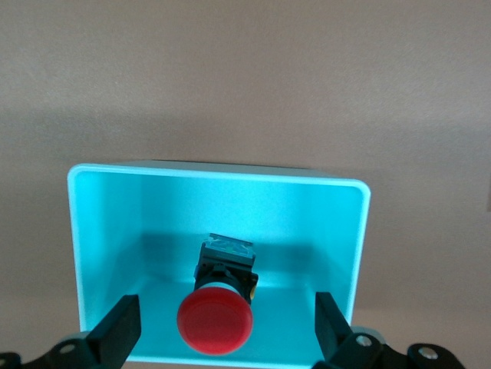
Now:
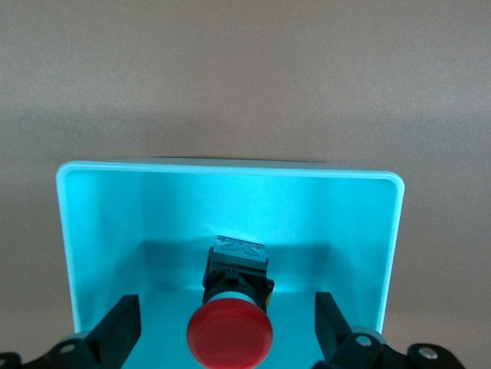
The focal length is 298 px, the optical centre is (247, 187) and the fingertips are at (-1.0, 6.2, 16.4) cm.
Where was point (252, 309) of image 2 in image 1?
[236, 298]
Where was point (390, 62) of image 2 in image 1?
[371, 79]
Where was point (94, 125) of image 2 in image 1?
[101, 130]
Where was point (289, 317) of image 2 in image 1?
[273, 310]
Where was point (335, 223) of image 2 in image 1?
[318, 225]
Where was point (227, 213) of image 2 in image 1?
[220, 213]
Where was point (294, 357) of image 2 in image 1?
[274, 345]
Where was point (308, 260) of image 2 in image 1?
[293, 258]
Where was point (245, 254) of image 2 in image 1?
[233, 250]
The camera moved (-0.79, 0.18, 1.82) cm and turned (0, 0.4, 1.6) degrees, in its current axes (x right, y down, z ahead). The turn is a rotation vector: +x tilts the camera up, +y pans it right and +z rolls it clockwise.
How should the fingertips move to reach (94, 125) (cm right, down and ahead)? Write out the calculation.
Match in image 1: (101, 130)
Lens distortion: small
Corrected for the turn = (101, 130) rotated by (0, -0.4, -1.6) degrees = (97, 134)
Shift in y = 134 − 125 = 9 px, too small to triangulate
Depth by eye ≈ 18.4 cm
Right of the camera = (x − centre x) × depth / focal length = (94 − 247) × 18.4 / 298 = -9.4 cm
Down from the camera = (y − centre y) × depth / focal length = (125 − 187) × 18.4 / 298 = -3.8 cm
From the fingertips = (right, down, depth) − fingertips = (-9.4, -3.8, 18.4) − (-1.0, 6.2, 16.4) = (-8.4, -10.0, 2.0) cm
Would closing now pinch that exact spot? no
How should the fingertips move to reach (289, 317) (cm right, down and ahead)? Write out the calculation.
Match in image 1: (273, 310)
Lens distortion: small
Corrected for the turn = (273, 310) rotated by (0, -0.4, -1.6) degrees = (274, 309)
Shift in x = 274 − 289 = -15 px
Pixels from centre = 274 − 247 = 27 px
Depth = (focal length × move right − pixels from centre × move ahead) / shift = (298 × (-0.79) − 27 × 1.82) / (-15) = (-235.42 − 49.14) / (-15) = -284.56 / (-15) = 19.0 cm
Right of the camera = (x − centre x) × depth / focal length = (289 − 247) × 19.0 / 298 = 2.7 cm
Down from the camera = (y − centre y) × depth / focal length = (317 − 187) × 19.0 / 298 = 8.3 cm
From the fingertips = (right, down, depth) − fingertips = (2.7, 8.3, 19.0) − (-1.0, 6.2, 16.4) = (3.7, 2.1, 2.6) cm
Would closing now pinch that exact spot? no
